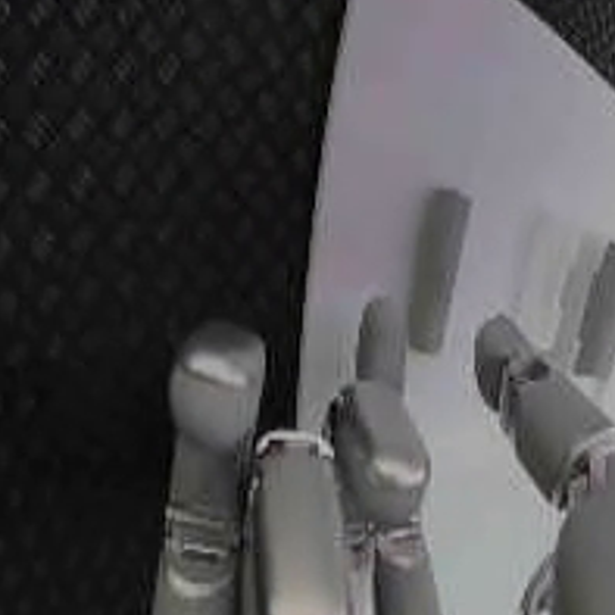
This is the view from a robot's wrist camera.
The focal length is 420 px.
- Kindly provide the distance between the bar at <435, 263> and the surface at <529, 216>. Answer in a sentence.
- I get 6.4 centimeters.
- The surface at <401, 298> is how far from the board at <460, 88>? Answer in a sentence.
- It comes to 6.7 centimeters.
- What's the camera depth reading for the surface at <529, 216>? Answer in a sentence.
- I'd say 17.2 centimeters.
